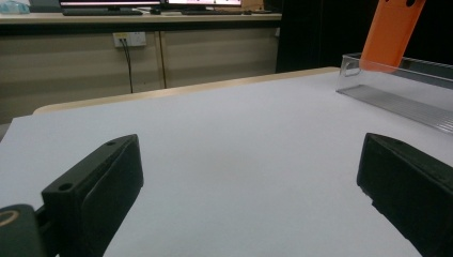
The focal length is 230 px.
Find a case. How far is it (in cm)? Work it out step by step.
Pixel: (390, 33)
Opposite edges: (371, 26), (408, 39)
Size in the image = sqrt((408 - 371)^2 + (39 - 26)^2) = 39 px
True size ≈ 6.5 cm
Depth = focal length * true size / size in the image = 230 * 6.5 / 39 = 38.3 cm
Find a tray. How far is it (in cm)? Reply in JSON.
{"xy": [399, 89], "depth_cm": 37.4}
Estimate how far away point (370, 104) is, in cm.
41.8
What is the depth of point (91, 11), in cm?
141.6
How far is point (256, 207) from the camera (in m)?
0.205
